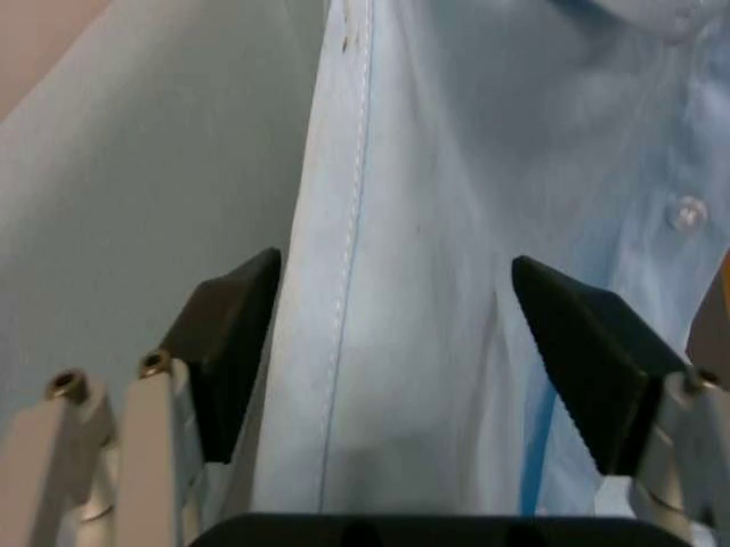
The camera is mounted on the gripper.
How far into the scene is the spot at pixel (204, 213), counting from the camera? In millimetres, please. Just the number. 498
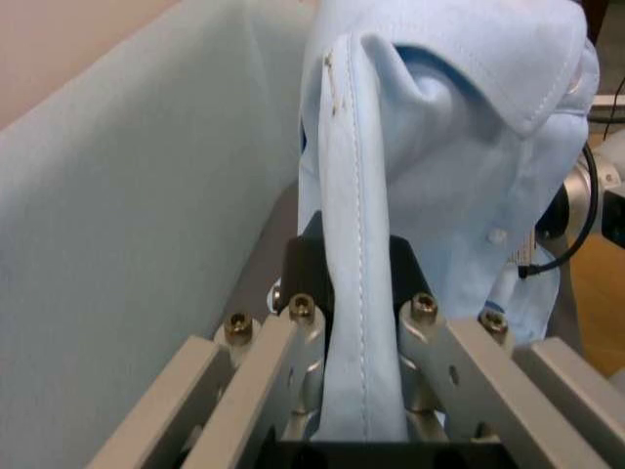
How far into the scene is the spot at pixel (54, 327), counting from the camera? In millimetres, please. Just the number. 384
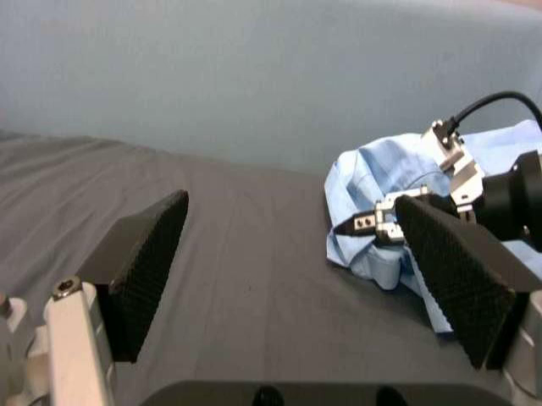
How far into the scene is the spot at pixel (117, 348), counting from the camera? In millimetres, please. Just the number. 81
